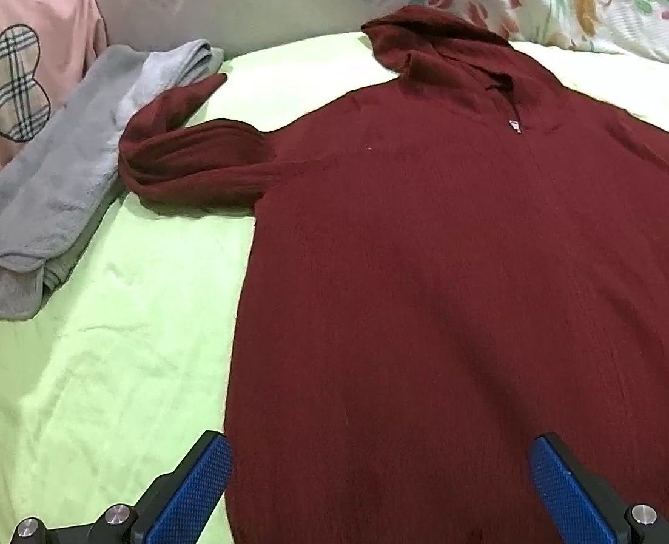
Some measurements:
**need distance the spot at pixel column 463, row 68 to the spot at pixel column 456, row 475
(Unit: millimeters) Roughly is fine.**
Estimated: 463 millimeters.

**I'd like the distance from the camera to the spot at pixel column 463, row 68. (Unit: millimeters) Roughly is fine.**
I'd estimate 416 millimeters.

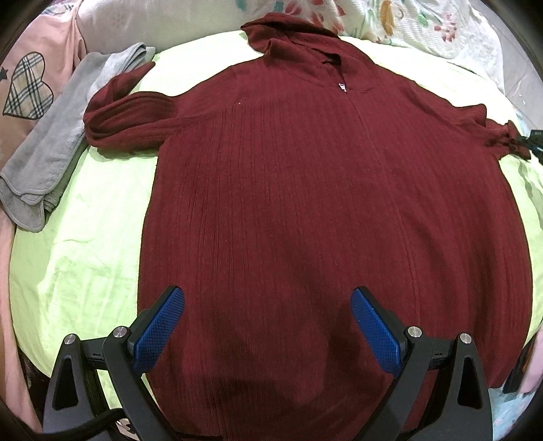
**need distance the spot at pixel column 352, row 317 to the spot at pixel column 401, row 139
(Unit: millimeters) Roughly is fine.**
Estimated: 214 millimeters.

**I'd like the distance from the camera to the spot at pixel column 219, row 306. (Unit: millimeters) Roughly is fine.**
I'd estimate 138 millimeters.

